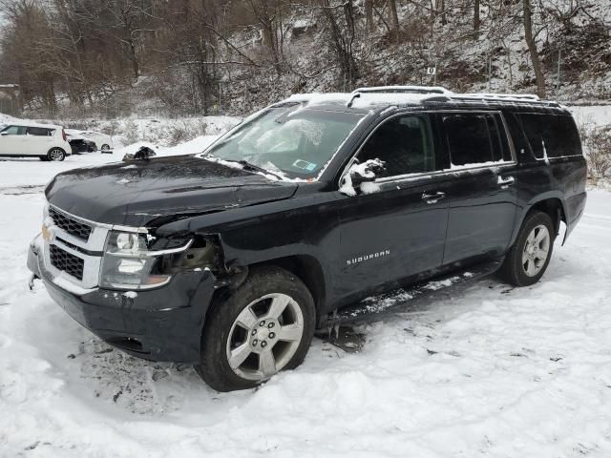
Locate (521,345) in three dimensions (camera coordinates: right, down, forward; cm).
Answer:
(166, 90, 386)

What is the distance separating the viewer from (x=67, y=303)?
2.99 metres

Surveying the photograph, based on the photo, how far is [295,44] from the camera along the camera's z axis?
123 ft

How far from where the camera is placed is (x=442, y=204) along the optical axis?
4.08 metres

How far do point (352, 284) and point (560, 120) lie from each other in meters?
3.38

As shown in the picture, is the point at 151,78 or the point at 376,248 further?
the point at 151,78

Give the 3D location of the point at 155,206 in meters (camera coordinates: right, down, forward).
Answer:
(-0.83, -0.12, 2.79)

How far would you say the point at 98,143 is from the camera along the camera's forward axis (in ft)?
81.9

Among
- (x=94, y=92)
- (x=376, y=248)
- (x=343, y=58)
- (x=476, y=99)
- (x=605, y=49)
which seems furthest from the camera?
(x=94, y=92)

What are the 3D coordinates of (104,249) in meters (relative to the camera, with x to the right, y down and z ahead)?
(-1.11, 0.11, 2.78)

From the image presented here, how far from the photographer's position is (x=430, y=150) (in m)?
4.10

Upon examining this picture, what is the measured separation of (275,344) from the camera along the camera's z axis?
3352 mm

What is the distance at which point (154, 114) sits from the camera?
36.1m

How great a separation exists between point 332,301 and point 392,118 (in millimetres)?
1468

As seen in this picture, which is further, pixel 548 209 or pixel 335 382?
pixel 548 209

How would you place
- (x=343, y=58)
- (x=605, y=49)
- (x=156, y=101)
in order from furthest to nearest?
(x=156, y=101) > (x=343, y=58) > (x=605, y=49)

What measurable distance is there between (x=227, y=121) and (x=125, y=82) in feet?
80.4

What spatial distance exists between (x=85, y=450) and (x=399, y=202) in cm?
256

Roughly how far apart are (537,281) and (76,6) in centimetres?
5516

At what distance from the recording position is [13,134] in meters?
18.7

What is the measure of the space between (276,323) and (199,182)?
40.5 inches

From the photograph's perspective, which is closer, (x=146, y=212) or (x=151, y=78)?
(x=146, y=212)

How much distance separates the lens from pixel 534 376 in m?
3.41
